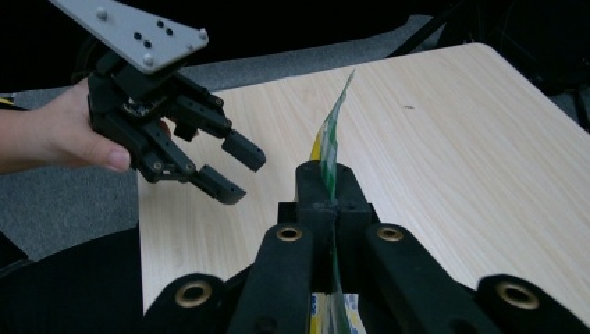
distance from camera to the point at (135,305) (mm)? 355mm
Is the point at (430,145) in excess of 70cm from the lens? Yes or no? no
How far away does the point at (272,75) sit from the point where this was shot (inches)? 51.3in
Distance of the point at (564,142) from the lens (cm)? 41.1cm
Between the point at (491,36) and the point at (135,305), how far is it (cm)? 159.4cm
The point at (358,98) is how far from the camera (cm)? 44.8cm
